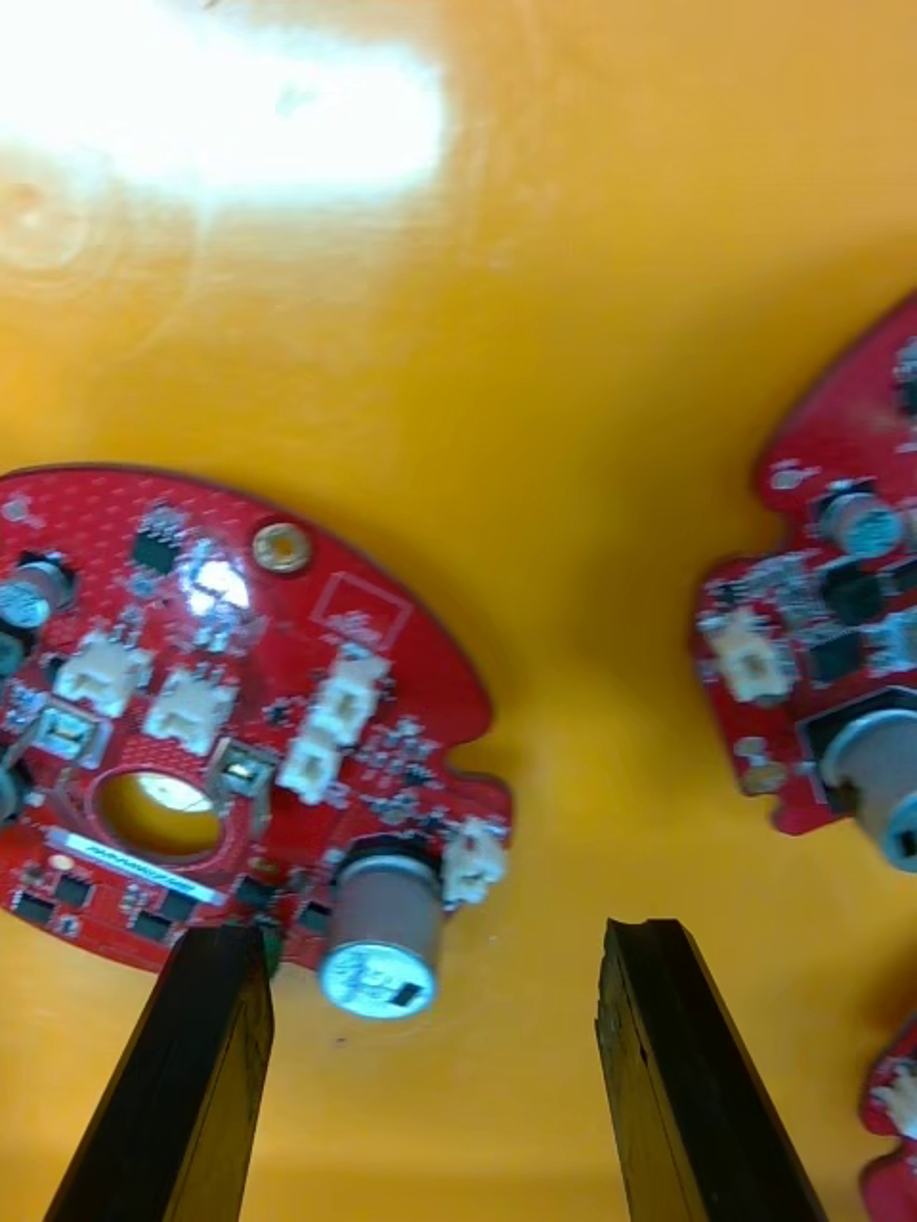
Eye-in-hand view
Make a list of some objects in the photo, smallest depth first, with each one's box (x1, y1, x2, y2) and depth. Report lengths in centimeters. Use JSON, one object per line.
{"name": "red circuit board", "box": [692, 296, 917, 834], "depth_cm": 9.4}
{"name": "red circuit board", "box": [0, 466, 510, 970], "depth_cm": 9.9}

